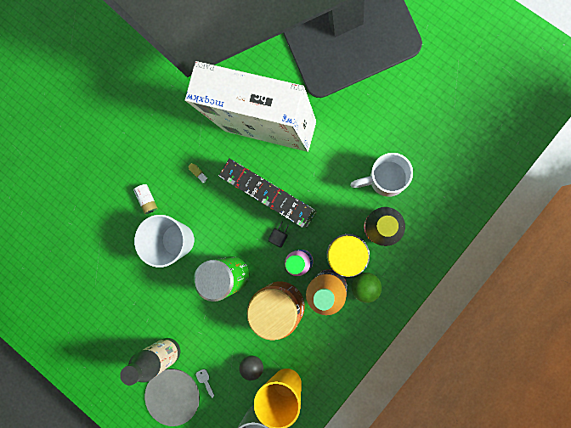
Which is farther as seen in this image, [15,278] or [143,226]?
[15,278]

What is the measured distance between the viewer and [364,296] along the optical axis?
2.628 ft

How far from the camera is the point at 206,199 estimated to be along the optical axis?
2.942 feet

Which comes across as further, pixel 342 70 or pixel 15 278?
pixel 15 278

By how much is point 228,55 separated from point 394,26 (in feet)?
1.03

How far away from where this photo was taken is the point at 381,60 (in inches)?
33.42

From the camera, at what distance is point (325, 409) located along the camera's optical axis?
33.50 inches

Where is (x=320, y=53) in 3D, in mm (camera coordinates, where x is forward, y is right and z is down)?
(865, 64, -292)

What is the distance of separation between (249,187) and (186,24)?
0.905 feet

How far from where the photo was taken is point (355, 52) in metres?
0.86

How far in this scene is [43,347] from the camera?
3.060 feet

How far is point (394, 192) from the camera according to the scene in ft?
2.51

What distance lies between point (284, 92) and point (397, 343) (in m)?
1.10

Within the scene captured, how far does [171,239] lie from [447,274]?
0.96 metres

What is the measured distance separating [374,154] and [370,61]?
16.5 centimetres

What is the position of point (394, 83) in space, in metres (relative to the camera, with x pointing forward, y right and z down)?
(0.854, 0.196, -0.234)

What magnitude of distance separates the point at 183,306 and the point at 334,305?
1.057 feet

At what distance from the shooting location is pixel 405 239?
841mm

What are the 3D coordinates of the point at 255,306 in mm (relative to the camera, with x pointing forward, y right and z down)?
(776, -49, 151)

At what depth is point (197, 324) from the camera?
2.921 feet
